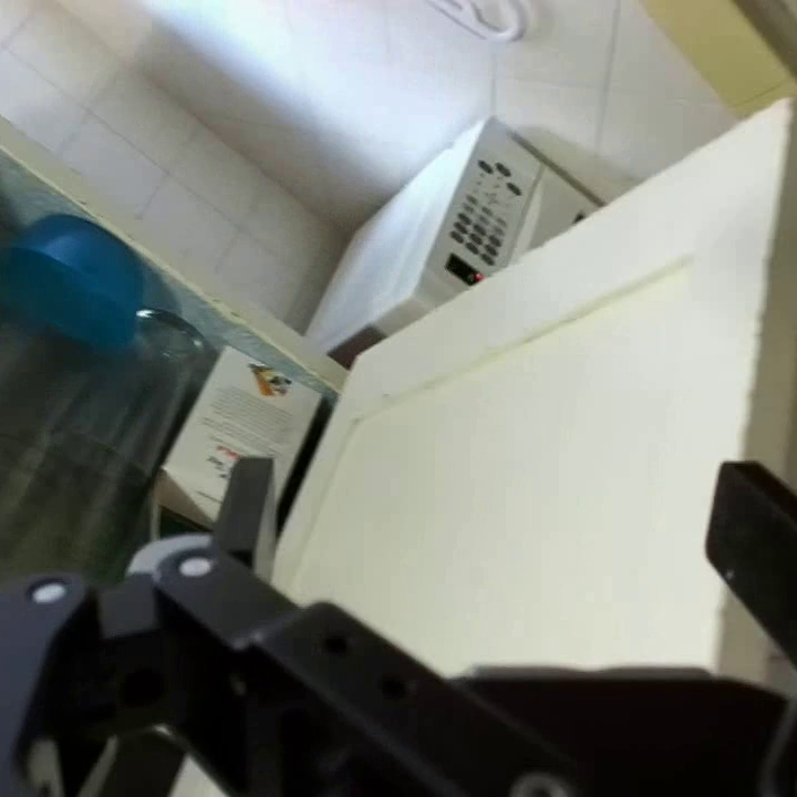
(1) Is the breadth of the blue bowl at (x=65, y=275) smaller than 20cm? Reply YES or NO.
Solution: YES
